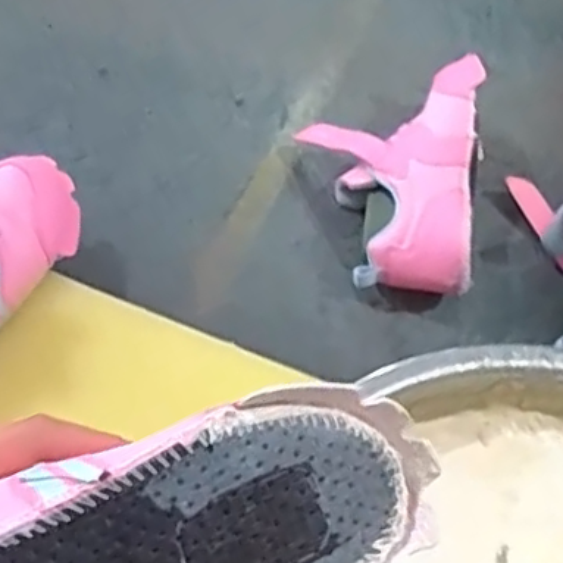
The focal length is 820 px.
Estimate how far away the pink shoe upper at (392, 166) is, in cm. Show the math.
Edge pixels: (458, 59), (458, 295)
Physical size ≈ 18.8 cm
Size in pixels = 295 - 59 = 236 px
Distance = focal length * physical size / size in pixels = 820 * 18.8 / 236 = 65.3 cm
